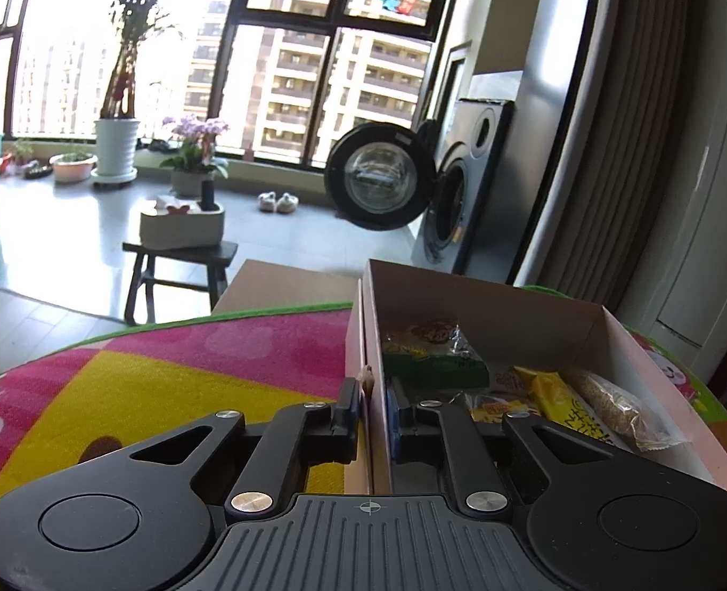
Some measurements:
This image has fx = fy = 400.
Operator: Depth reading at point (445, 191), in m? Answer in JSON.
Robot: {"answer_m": 1.65}
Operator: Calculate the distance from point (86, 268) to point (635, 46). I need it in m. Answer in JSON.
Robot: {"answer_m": 1.84}
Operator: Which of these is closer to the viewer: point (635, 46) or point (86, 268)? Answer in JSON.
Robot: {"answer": "point (635, 46)"}
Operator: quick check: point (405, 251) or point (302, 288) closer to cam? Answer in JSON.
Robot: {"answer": "point (302, 288)"}
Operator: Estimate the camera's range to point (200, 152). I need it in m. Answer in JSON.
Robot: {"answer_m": 2.07}
